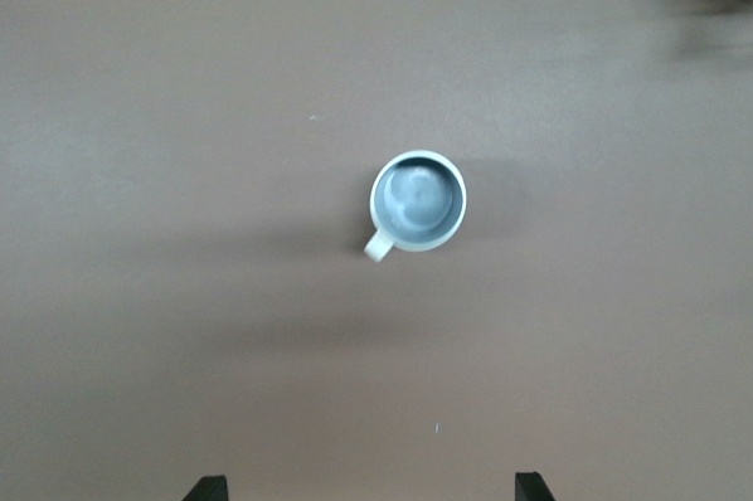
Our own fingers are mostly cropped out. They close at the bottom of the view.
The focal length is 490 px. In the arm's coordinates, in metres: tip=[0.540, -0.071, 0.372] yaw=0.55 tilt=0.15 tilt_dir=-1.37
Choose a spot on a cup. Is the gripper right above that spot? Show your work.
Cup: pixel (418, 198)
Where the gripper would land: (410, 269)
Gap right in the picture ≈ 0.009 m
Gap up in the picture ≈ 0.076 m
Picture right, in the arm's axes = (cos(yaw), sin(yaw)) = (cos(0.55), sin(0.55)) = (0.853, 0.523)
Picture up, in the arm's axes = (-sin(yaw), cos(yaw)) = (-0.523, 0.853)
Move = gap right * picture right + gap up * picture up = 0.009 * (0.853, 0.523) + 0.076 * (-0.523, 0.853) = (-0.032, 0.070) m
New position = tip + move = (0.540, -0.071) + (-0.032, 0.070) = (0.508, -0.001) m
Distance to move = sqrt((-0.032)^2 + 0.070^2) = 0.077 m
Lined up (within 0.02 m)? 0.077 >= 0.02, so no
